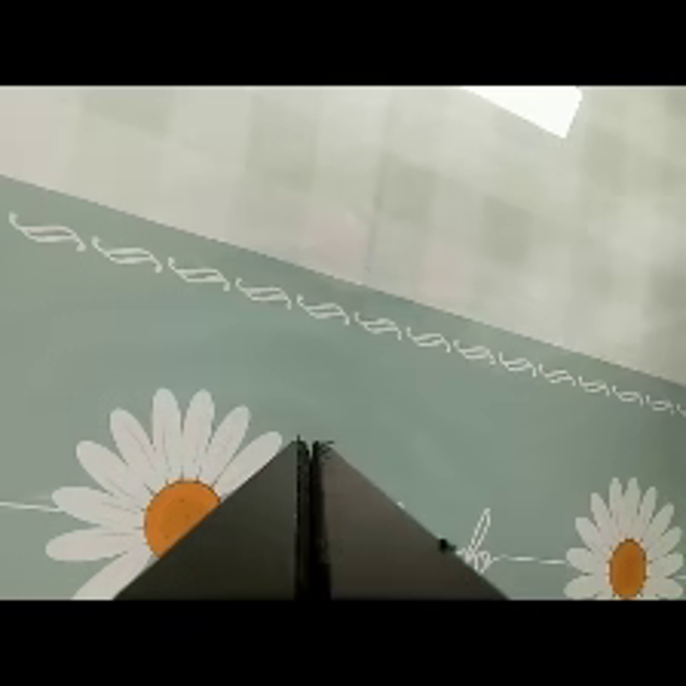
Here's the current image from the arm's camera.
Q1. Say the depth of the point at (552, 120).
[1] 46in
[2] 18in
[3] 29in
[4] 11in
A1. [2] 18in

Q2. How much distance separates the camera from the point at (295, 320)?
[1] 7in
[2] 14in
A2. [2] 14in

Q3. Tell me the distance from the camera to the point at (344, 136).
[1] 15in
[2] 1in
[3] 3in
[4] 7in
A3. [1] 15in

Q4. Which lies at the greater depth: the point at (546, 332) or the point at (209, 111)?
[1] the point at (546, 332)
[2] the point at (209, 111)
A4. [1] the point at (546, 332)

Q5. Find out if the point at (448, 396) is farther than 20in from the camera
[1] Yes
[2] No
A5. [2] No

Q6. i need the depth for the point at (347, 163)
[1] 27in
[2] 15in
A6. [2] 15in

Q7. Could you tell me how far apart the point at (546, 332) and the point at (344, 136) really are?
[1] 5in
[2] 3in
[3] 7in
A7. [3] 7in

